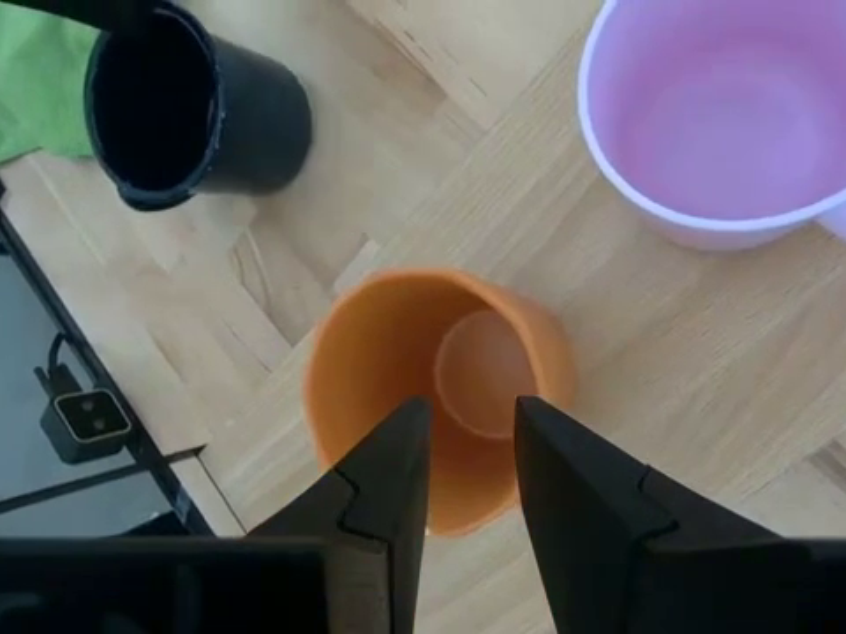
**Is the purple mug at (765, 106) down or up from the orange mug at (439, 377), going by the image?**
up

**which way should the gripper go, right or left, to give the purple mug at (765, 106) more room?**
left

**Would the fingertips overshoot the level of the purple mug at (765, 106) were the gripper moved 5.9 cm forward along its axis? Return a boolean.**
false

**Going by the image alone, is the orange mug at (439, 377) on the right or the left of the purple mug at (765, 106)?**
left

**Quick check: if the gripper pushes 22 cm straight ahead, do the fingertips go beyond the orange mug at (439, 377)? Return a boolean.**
true

